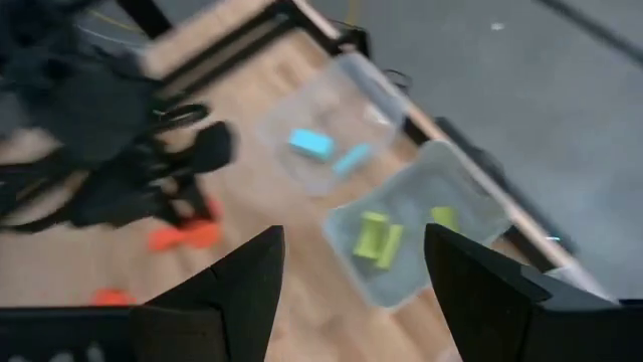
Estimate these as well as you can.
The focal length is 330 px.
the light blue block at (311, 142) left or right of hand	Left.
the lime green bar at (443, 212) offset from gripper (L/R)	Right 149 mm.
